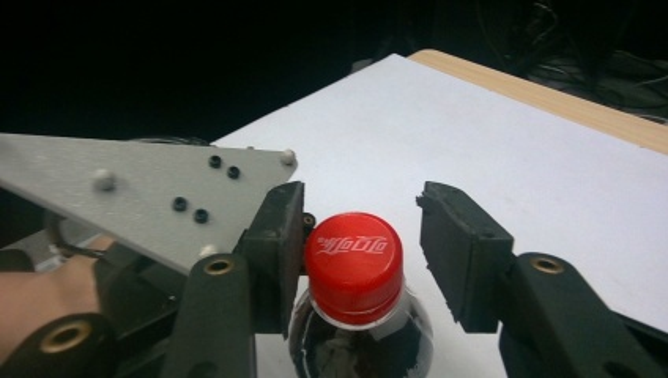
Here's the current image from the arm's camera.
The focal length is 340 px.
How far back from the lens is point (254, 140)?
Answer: 0.477 metres.
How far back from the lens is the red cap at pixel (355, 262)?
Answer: 0.088 metres.
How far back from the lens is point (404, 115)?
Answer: 0.484 metres.
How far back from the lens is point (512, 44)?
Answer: 1.553 metres.
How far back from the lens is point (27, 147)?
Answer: 0.087 metres.
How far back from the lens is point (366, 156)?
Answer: 0.432 metres.
